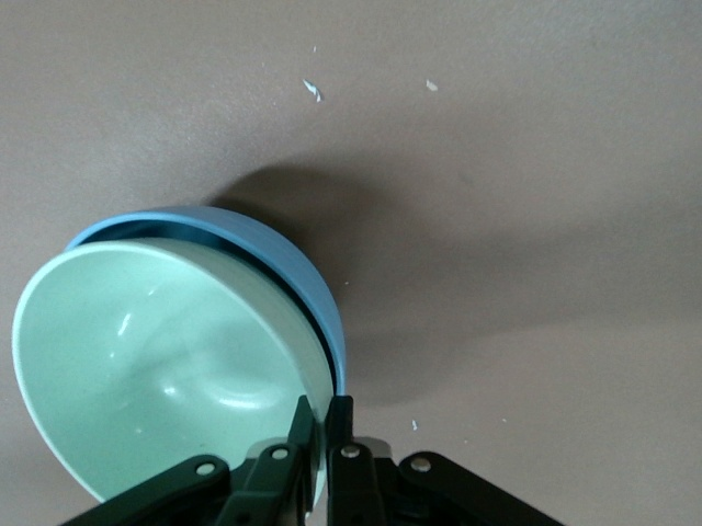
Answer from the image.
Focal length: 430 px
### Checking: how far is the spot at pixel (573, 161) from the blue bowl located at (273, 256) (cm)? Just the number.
12.2

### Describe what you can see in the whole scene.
A pale green bowl sits tilted inside a blue bowl on a plain greyish-brown surface. The black fingers of a gripper are at the green bowl's rim, at the bottom of the view. A few tiny pale flakes are scattered on the surface, and a soft shadow stretches to the right of the bowls.

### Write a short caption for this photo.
Robot gripper with nested bowls

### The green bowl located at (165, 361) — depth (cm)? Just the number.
19.4

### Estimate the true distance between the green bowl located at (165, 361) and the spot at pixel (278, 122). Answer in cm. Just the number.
12.0

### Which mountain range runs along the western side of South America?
The Andes run along the western side of South America.

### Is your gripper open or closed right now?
It is nearly closed, with its fingers pinched together at the green bowl's rim.

